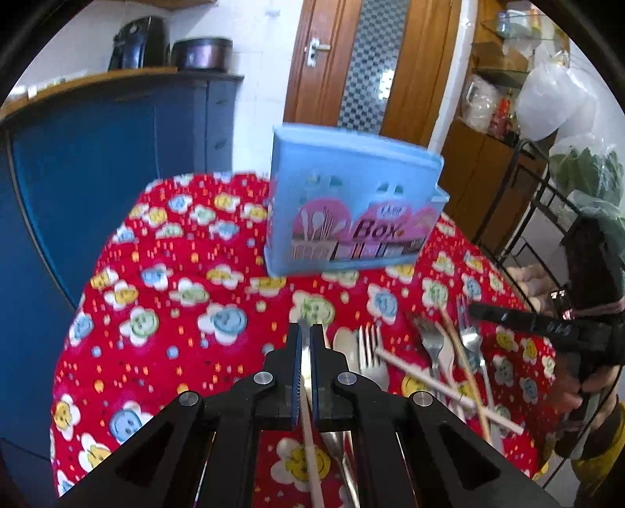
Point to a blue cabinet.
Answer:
(98, 164)

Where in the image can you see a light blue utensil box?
(352,207)

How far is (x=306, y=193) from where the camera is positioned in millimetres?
184

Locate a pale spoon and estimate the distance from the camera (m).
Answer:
(346, 344), 0.184 m

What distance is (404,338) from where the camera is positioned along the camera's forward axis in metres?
0.204

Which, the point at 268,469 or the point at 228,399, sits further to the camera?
the point at 268,469

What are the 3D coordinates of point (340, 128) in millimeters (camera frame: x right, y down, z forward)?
(185, -789, 1196)

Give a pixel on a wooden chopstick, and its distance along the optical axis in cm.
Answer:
[313,449], 12.5 cm

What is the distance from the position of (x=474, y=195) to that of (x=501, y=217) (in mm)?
230

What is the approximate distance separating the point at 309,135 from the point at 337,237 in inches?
4.01

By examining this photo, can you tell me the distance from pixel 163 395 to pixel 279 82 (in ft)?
4.679

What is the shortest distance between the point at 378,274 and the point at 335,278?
5.0cm

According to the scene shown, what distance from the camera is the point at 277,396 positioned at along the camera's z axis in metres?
0.069

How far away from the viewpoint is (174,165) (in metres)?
0.716

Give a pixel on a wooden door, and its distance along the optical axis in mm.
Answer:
(371, 67), 929 mm

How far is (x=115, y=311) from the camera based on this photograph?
16.8cm

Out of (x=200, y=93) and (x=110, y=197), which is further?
(x=200, y=93)

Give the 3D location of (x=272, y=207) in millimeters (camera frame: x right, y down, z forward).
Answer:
(-32, -53, 209)

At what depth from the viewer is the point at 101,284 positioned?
7.46 inches

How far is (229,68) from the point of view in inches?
37.58

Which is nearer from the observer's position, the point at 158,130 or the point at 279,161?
the point at 279,161

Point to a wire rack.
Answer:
(547, 203)

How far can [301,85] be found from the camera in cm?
102.3
